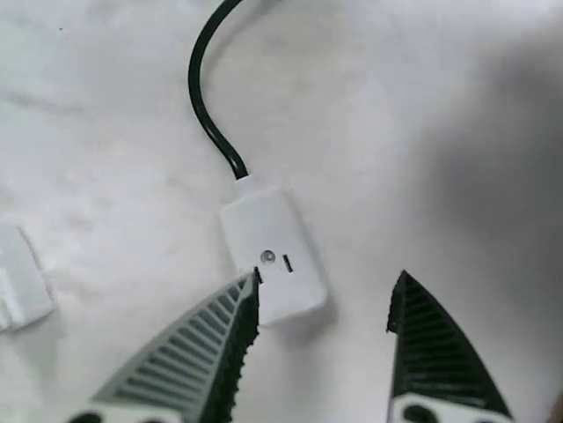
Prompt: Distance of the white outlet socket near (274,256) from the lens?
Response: The white outlet socket near (274,256) sits 15.2 centimeters from the camera.

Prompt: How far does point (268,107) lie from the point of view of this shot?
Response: From the lens, point (268,107) is about 16.3 centimeters away.

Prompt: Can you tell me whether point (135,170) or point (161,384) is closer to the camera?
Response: Checking point (135,170) against point (161,384), the one with less depth is point (161,384).

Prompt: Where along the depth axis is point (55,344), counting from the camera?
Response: Looking through the camera, point (55,344) is about 18.8 centimeters away.

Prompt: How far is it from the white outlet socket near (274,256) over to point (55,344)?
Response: The distance of the white outlet socket near (274,256) from point (55,344) is about 11.9 centimeters.

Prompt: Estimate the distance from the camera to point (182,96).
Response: The distance from the camera to point (182,96) comes out to 16.9 centimeters.

